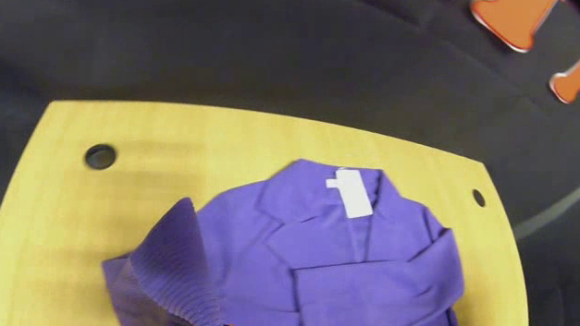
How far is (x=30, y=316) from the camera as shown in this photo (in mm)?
210

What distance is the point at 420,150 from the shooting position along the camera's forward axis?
72.6 centimetres

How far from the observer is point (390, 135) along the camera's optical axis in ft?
2.266

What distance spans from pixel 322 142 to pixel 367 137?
0.135 meters

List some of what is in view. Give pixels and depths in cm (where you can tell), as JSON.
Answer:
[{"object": "sleeve", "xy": [176, 264]}, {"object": "purple garment", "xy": [359, 290], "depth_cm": 39.5}, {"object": "pale wood-grain desk", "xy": [46, 264], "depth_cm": 26.3}]

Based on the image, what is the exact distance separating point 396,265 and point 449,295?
13.5 cm

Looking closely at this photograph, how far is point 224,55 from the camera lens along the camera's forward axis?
0.388m

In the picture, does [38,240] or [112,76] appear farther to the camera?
[112,76]

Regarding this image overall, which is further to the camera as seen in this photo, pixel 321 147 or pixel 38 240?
pixel 321 147

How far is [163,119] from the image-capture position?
1.624ft

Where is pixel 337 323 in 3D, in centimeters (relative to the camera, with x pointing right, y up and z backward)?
(7.9, -24.2, -35.0)

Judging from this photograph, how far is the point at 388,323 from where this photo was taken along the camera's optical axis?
36.9 cm

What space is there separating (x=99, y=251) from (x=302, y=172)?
0.358 meters

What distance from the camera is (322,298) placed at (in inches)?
14.54

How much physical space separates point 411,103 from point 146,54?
457mm

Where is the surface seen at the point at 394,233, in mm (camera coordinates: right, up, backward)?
(196, -133, -503)

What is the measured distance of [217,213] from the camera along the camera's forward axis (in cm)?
40.7

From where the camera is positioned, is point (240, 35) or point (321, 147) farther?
point (321, 147)
